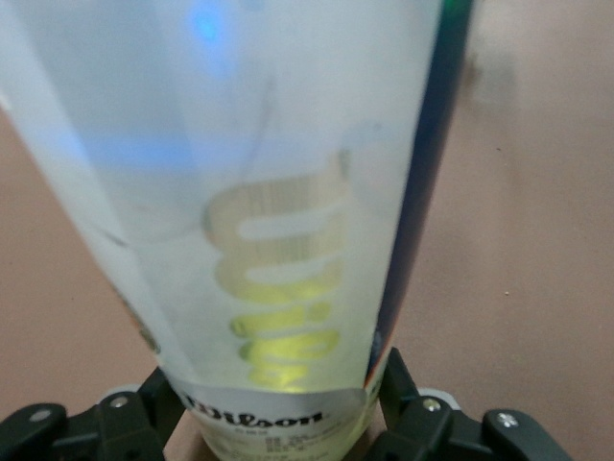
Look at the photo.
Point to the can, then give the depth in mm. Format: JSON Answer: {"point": [279, 212], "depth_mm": 68}
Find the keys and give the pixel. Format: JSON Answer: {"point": null}
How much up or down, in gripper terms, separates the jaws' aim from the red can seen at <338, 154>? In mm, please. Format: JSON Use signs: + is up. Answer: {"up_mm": null}
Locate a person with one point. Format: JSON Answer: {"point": null}
